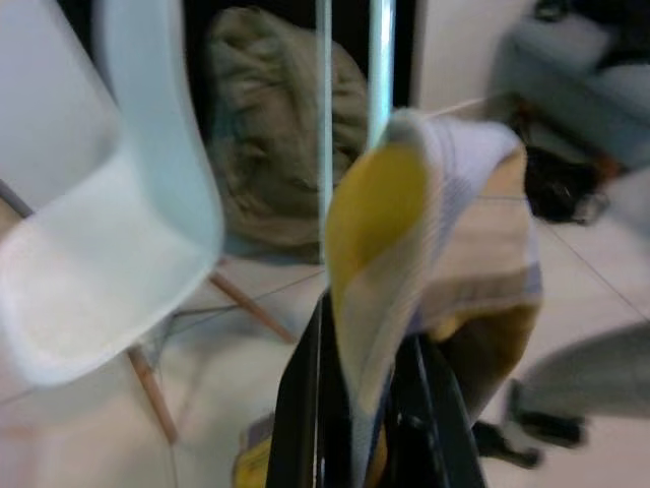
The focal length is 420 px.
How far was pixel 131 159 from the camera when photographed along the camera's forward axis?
0.82 metres

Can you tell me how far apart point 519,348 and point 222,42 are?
0.99 meters

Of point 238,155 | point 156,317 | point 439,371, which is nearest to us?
point 439,371

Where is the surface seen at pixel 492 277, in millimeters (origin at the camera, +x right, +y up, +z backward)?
(34, -7, -86)

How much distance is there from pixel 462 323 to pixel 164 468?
1012mm

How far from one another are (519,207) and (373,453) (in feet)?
0.19

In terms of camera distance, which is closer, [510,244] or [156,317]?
[510,244]

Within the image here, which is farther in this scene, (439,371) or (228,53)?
(228,53)

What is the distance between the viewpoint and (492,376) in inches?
3.88

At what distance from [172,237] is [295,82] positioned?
0.43 m

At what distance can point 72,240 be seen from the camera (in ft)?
2.73

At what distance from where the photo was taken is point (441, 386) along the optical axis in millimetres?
72

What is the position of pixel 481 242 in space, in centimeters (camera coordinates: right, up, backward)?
(3.2, 0.0, -8.5)

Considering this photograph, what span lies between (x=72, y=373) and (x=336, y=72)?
79.8cm

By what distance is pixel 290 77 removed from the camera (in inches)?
36.06

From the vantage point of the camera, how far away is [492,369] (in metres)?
0.10

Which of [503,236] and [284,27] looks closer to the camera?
[503,236]

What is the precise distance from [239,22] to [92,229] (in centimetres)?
54.9

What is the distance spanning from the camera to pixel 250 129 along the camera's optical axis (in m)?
0.95

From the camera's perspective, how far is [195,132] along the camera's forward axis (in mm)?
683

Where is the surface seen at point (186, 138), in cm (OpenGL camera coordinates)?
(-24.1, 17.5, -69.4)

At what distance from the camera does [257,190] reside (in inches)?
39.46

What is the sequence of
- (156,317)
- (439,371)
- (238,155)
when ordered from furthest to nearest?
1. (238,155)
2. (156,317)
3. (439,371)
